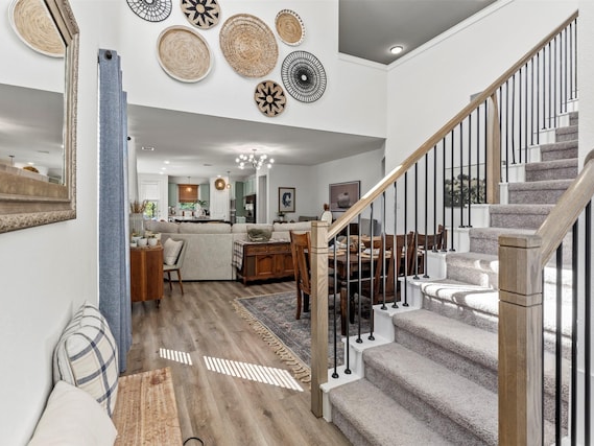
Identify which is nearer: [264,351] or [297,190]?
[264,351]

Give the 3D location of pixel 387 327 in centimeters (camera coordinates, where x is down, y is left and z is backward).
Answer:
(71, -61, -222)

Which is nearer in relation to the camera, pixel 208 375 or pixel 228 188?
pixel 208 375

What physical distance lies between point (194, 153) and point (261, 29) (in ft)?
10.8

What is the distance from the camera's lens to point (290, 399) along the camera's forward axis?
2.18m

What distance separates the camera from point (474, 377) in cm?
169

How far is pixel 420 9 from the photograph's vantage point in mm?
4873

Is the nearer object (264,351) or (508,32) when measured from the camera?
(264,351)

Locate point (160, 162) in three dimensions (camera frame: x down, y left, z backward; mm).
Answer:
(-1601, 3628, -8375)

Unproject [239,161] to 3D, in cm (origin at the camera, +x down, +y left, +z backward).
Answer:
(-134, 126, -695)

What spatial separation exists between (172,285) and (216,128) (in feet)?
8.69

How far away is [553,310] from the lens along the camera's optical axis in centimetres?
173

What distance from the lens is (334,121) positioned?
500 cm

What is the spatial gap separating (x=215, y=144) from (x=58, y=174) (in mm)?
5008

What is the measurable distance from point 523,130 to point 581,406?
11.7 feet

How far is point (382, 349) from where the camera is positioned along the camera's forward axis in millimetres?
2077

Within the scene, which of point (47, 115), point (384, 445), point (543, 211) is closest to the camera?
point (47, 115)

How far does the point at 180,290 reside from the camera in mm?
4926

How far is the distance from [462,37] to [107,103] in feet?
15.2

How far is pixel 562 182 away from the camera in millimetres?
2387

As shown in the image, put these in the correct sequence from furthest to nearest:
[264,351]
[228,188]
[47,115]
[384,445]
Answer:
1. [228,188]
2. [264,351]
3. [384,445]
4. [47,115]

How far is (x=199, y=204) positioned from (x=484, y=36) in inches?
418

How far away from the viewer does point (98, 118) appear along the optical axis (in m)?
2.24
